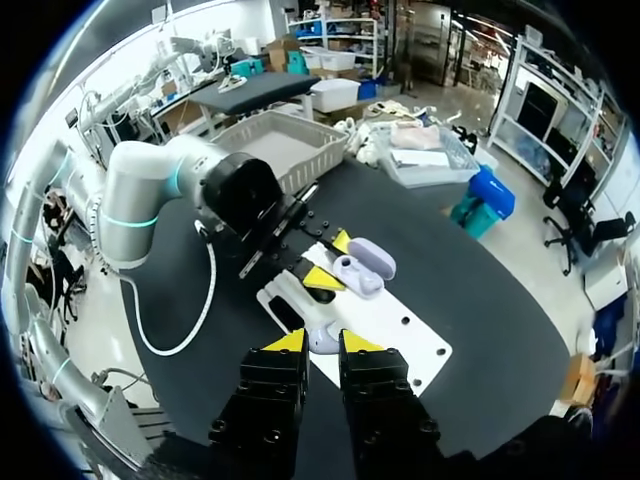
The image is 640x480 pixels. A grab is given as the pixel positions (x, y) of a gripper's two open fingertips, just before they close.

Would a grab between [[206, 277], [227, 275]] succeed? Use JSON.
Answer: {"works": true}

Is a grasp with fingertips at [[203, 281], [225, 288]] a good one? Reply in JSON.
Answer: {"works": true}

